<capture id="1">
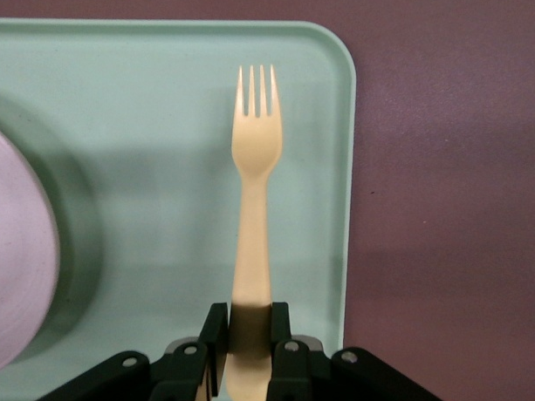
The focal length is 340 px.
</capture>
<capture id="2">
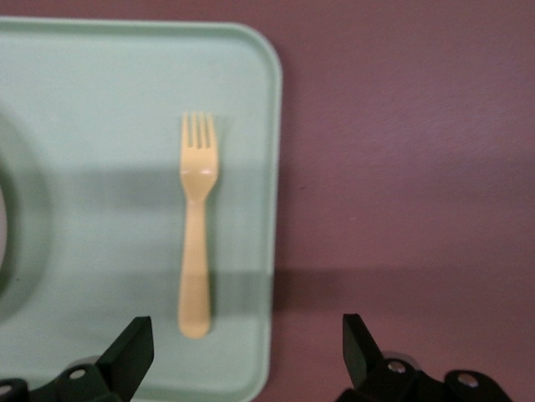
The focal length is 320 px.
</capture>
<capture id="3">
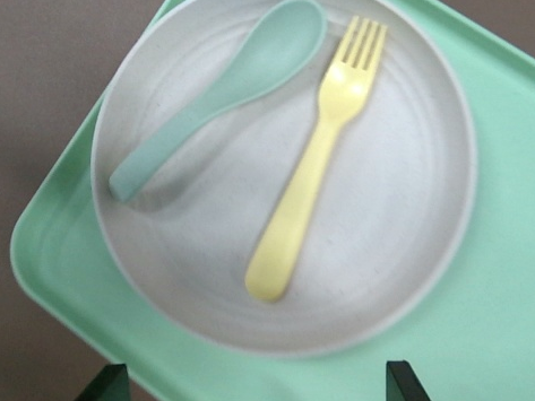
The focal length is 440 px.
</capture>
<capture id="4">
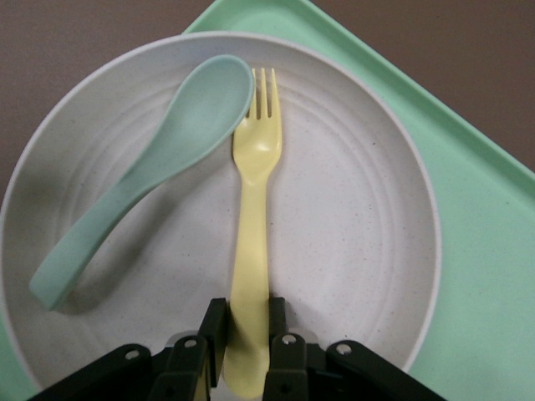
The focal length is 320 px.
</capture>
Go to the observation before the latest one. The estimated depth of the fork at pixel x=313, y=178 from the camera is 0.242 metres.
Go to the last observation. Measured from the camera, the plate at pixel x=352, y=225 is 0.170 metres away.
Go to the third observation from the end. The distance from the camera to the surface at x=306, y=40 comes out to 0.209 metres.
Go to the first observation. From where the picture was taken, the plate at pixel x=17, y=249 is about 0.227 metres away.
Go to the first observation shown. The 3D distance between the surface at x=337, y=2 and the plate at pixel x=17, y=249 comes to 0.262 metres.
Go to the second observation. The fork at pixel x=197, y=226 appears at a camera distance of 0.223 metres.
